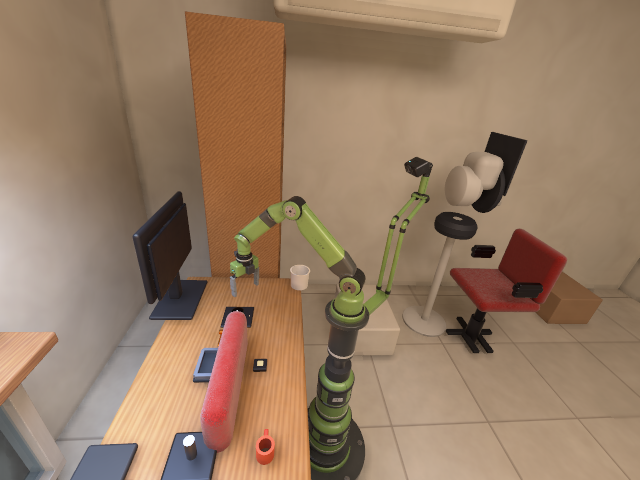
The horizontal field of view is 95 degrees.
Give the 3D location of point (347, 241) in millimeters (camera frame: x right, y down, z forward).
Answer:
(247, 13, 2651)

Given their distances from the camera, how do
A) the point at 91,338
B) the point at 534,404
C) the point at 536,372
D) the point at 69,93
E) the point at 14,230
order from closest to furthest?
the point at 14,230 → the point at 69,93 → the point at 91,338 → the point at 534,404 → the point at 536,372

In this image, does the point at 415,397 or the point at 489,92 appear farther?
the point at 489,92

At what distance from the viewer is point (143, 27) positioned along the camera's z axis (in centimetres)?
181.1

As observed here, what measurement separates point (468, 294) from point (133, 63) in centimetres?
269.0

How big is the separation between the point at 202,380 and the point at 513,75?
2692mm

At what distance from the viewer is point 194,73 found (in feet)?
3.721

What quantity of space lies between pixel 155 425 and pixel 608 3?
11.170 feet

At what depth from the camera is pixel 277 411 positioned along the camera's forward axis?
3.161 feet

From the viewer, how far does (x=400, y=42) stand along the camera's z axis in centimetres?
196.8

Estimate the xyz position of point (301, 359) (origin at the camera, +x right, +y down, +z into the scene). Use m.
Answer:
(-0.072, 0.466, 1.153)

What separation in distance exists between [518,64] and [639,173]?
5.319ft

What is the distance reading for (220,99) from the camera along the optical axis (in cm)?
118.4

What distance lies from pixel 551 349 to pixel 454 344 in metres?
0.791

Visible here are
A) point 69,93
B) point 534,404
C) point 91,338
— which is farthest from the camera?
point 534,404

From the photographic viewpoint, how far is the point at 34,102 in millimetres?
1290

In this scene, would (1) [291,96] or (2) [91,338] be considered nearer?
(2) [91,338]

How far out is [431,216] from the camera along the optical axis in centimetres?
260.8

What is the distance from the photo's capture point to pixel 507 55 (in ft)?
6.765

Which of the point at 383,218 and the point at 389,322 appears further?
the point at 383,218

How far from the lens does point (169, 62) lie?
190.7cm

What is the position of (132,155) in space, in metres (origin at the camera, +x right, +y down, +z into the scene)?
(-1.346, -0.607, 2.120)

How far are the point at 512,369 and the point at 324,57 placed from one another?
2.550m
